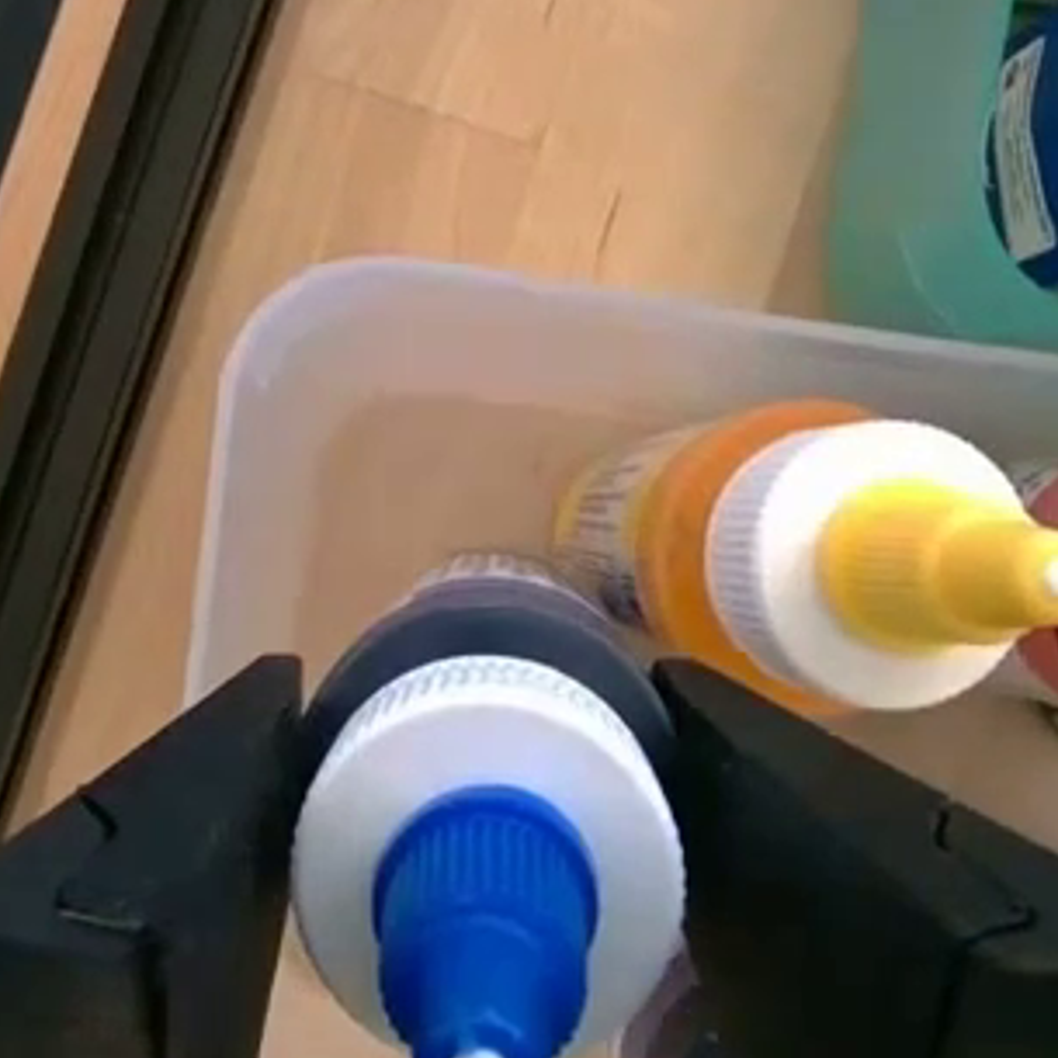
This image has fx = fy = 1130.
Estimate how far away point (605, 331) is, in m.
0.144
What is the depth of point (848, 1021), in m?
0.069
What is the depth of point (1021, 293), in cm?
13.4
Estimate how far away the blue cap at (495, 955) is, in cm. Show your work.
Real size ≈ 1.2 cm
Endpoints: (383, 955), (584, 955)
Size in the image = 584 - 383 = 201 px
Depth = focal length × real size / size in the image = 1130 × 1.2 / 201 = 6.7 cm
